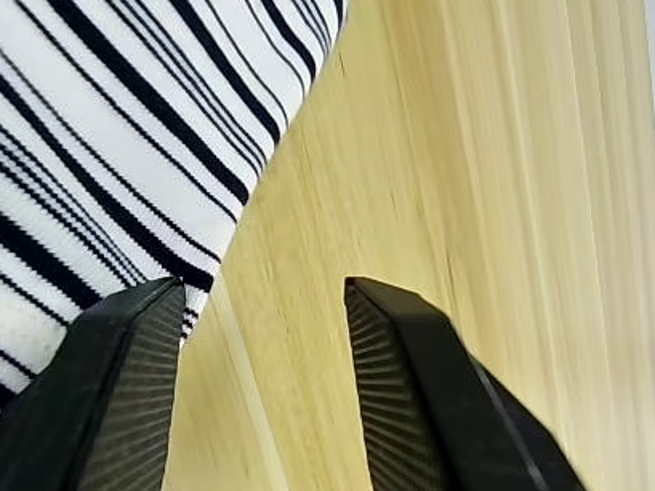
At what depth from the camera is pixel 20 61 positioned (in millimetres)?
81

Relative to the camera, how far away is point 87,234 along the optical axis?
0.090 m

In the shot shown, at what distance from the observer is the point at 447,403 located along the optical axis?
0.061 meters

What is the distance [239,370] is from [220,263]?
1.21 inches

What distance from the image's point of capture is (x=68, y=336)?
6.8 centimetres

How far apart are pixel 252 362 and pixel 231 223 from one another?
40 millimetres

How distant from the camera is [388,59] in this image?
0.193m

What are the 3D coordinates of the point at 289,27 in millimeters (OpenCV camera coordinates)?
(-11, -63, 142)

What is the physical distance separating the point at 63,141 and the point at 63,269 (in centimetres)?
2.4

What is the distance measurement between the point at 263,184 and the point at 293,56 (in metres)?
0.042

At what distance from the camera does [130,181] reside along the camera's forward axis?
99 millimetres

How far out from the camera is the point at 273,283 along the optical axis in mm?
140

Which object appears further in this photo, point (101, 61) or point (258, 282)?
point (258, 282)

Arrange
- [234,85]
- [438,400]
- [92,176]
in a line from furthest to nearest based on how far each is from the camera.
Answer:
[234,85] → [92,176] → [438,400]

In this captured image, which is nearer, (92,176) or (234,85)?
(92,176)

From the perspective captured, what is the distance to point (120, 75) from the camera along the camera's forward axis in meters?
0.097

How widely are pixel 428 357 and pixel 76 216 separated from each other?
68mm

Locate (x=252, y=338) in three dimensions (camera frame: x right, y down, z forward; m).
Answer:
(-0.021, 0.026, 0.133)

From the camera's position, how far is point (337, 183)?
0.162 m

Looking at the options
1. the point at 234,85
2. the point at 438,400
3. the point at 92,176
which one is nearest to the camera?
the point at 438,400

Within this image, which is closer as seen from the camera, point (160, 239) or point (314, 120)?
point (160, 239)

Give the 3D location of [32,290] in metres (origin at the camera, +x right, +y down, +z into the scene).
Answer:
(-0.052, 0.008, 0.081)

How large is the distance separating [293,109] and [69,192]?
0.253ft
